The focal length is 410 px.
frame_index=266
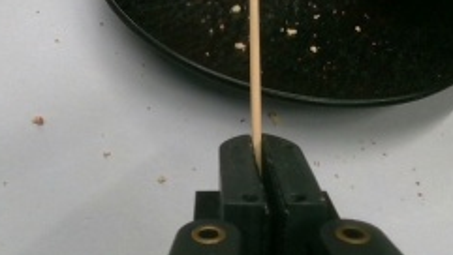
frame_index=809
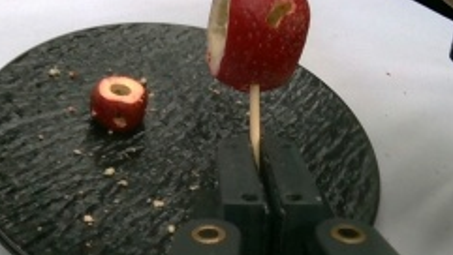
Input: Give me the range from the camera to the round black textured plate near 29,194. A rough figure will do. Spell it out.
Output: one hundred sixty-eight millimetres
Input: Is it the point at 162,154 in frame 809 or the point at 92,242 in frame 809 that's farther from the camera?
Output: the point at 162,154 in frame 809
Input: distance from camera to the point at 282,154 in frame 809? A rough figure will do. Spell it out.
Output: ninety-five millimetres
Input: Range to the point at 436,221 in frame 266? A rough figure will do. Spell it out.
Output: one hundred fifty-eight millimetres
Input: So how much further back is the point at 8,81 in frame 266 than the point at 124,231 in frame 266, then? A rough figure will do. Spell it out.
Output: thirty-three millimetres
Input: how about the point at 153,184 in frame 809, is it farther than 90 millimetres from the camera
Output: yes
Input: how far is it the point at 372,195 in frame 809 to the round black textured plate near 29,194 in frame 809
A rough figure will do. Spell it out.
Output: one hundred fifty-nine millimetres
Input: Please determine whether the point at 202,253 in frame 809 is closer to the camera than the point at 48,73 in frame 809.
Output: yes
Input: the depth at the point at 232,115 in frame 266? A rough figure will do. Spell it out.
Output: one hundred seventy-seven millimetres
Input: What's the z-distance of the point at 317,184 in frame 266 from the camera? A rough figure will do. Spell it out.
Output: eighty-two millimetres
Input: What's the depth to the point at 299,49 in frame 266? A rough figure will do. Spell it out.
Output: one hundred ninety-two millimetres
